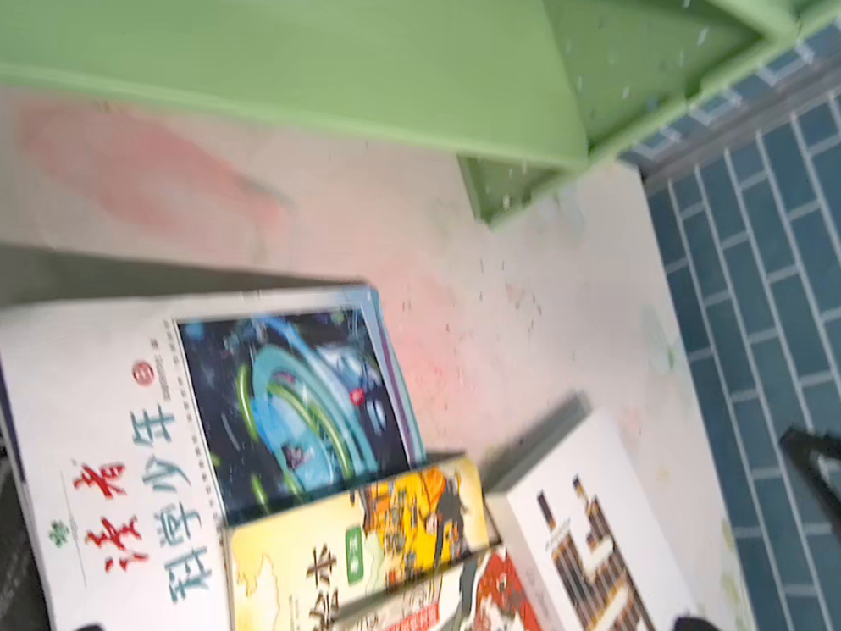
The left/right displacement of the large white book at (202, 409) relative to the tool tip is 3.9 in left.
From the viewpoint of this photo, the large white book at (202, 409) is 11.9 in away.
With respect to the fingers, the cover at (327, 554) is located on the left.
For the fingertips to be even with the cover at (327, 554), the arm must advance 6.6 in.
